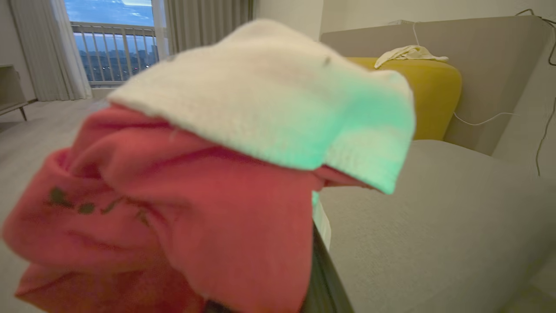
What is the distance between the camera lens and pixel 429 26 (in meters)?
1.08

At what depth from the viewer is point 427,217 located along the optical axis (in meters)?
0.39

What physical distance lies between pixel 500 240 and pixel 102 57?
4206mm

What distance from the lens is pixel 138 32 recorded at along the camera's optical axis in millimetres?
3097

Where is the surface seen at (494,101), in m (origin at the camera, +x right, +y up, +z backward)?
(0.930, 0.240, -0.890)

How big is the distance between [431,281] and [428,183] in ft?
0.96

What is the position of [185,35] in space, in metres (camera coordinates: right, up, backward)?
(-1.380, 1.822, -3.200)

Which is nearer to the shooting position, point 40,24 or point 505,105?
point 505,105

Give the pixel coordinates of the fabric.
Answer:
(208,204)

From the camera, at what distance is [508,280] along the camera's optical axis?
327 mm

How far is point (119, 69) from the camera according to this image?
3139 millimetres

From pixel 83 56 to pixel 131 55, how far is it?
59.0 centimetres

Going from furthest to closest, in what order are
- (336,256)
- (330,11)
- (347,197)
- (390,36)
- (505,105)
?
(330,11) → (390,36) → (505,105) → (347,197) → (336,256)

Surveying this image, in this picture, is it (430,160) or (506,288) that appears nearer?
(506,288)

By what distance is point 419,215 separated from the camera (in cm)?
39.3

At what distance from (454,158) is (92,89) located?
4019 mm

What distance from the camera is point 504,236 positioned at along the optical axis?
0.37m

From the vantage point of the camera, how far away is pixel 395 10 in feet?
5.04
